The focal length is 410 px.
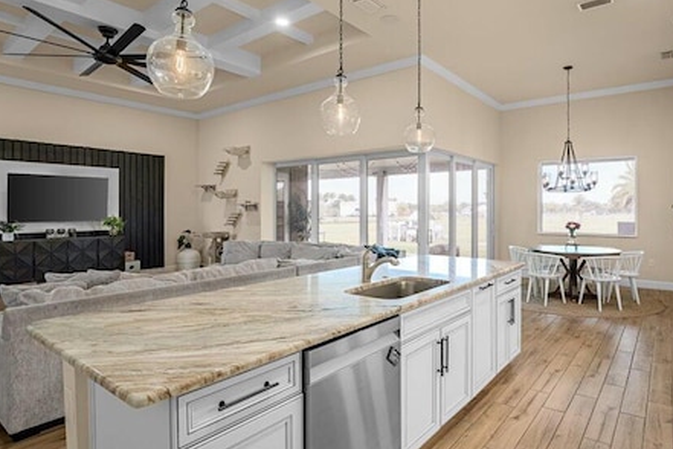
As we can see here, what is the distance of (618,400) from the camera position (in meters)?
2.66

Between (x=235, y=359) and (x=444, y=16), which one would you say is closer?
(x=235, y=359)

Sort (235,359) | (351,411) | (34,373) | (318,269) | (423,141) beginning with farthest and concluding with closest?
(318,269) → (423,141) → (34,373) → (351,411) → (235,359)

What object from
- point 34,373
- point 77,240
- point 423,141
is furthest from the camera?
point 77,240

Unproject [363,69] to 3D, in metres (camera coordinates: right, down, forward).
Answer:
(0.45, -2.33, 6.03)

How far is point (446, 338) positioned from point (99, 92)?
25.9 ft

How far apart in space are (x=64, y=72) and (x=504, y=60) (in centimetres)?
666

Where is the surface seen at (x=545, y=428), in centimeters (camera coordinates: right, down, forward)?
(132, 128, 242)

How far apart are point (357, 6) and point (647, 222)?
18.8 ft

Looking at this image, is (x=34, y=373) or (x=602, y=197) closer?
(x=34, y=373)

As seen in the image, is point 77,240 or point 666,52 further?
point 77,240

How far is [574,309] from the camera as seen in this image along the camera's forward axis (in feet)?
16.4

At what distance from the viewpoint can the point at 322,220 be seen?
7109 mm

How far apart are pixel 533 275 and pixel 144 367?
5402 millimetres

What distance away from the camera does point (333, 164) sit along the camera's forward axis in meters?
6.95

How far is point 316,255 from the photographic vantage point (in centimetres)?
593

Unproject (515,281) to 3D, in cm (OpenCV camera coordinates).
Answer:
(149, 47, 320)

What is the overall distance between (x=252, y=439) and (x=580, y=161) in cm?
732

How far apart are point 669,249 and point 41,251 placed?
9.94 m

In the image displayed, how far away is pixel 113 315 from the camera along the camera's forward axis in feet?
6.40

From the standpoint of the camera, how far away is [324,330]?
1.61 meters

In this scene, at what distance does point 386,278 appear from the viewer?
2712 mm

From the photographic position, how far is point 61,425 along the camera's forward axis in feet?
9.66
